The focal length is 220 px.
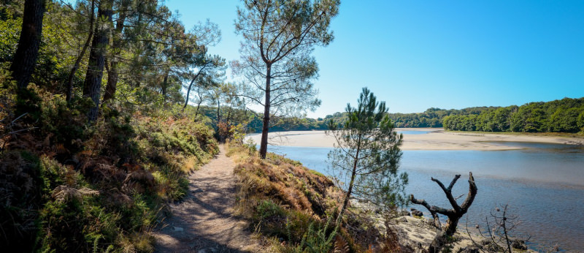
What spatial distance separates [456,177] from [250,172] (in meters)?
8.39

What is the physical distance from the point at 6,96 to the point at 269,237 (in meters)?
6.10

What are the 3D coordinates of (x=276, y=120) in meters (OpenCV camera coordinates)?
(-0.98, -0.39, 13.85)

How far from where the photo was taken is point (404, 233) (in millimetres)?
10781

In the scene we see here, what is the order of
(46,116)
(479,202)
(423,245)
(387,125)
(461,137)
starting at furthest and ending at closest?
(461,137) > (479,202) > (423,245) > (387,125) > (46,116)

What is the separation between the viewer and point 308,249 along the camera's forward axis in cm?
438

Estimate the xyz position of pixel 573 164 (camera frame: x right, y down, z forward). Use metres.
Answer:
(32.63, 4.36, 25.81)

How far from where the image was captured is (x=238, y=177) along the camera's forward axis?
888 centimetres

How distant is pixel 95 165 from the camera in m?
4.89

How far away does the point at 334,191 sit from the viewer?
14766mm

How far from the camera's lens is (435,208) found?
352 inches

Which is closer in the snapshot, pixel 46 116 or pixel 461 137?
pixel 46 116

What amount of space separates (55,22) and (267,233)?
8335 mm

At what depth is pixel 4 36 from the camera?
272 inches

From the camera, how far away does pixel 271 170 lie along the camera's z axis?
35.3 feet

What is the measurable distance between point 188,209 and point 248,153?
954 centimetres

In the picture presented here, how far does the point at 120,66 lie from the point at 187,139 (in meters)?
8.04

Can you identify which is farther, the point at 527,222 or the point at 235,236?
the point at 527,222

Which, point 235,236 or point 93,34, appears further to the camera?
point 93,34

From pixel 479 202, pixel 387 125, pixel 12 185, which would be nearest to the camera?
pixel 12 185

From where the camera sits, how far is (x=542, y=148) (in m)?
40.8

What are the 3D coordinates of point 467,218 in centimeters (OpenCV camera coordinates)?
(890, 465, 1129)

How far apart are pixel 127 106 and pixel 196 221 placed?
18.5ft
